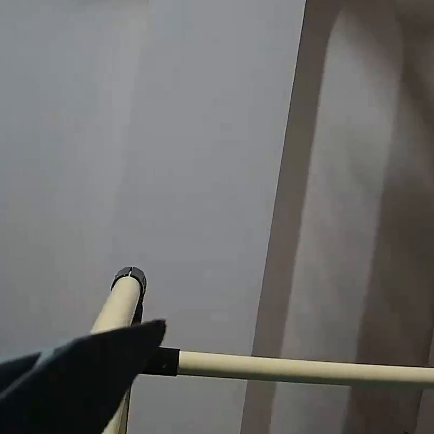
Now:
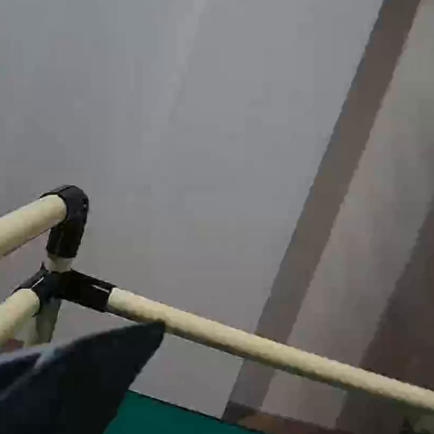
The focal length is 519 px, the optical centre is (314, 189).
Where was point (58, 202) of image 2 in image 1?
[133, 283]
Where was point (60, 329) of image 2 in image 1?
out of view
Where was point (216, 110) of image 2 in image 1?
[164, 185]
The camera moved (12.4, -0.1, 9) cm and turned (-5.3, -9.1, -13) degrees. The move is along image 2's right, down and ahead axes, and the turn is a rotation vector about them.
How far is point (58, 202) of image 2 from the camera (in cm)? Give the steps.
Same point in image 1: (133, 283)
Lens distortion: too large to triangulate
Estimated depth: about 47.9 cm
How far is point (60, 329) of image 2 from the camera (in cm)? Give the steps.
Same point in image 1: out of view, so can't triangulate
Estimated depth: about 173.8 cm
